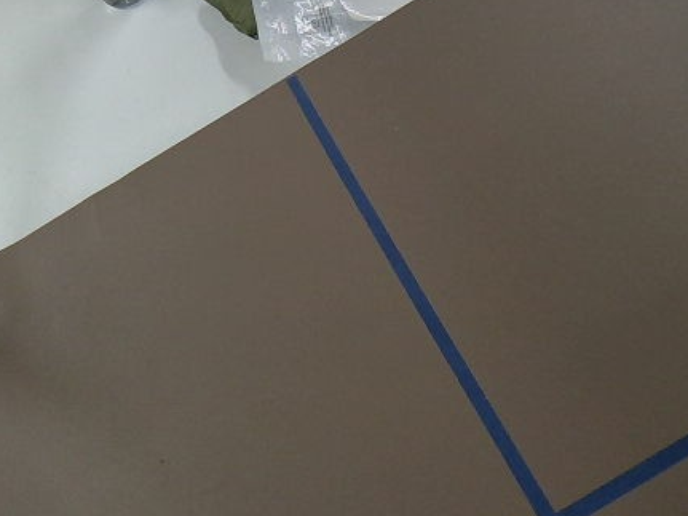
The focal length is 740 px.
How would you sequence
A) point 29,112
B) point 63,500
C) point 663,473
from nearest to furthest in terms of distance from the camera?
1. point 663,473
2. point 63,500
3. point 29,112

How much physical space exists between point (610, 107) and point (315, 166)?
22.5cm

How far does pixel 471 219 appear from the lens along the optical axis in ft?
1.717

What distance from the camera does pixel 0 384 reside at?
0.592 metres

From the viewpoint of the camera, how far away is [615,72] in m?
0.532

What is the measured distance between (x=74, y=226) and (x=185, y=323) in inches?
5.87

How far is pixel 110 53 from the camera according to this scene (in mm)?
850

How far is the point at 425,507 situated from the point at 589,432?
0.360 ft

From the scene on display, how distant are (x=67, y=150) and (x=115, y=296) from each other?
0.287 meters

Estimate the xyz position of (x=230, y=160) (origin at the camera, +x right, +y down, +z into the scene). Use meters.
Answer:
(-0.093, -0.080, 0.609)

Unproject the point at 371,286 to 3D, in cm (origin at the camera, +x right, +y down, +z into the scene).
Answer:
(1.9, 2.0, 52.8)

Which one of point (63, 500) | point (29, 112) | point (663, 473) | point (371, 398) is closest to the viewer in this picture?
point (663, 473)

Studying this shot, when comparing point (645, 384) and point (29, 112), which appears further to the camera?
point (29, 112)

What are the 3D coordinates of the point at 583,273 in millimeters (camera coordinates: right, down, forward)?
(158, 11, 485)

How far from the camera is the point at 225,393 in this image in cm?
53.1

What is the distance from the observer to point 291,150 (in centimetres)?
59.4

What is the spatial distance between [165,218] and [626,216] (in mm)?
353

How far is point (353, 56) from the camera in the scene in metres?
0.611

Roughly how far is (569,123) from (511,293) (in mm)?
135

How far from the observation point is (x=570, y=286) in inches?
19.06

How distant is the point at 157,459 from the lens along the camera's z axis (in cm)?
52.8

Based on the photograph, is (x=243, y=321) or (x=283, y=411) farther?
(x=243, y=321)

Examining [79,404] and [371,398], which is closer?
[371,398]
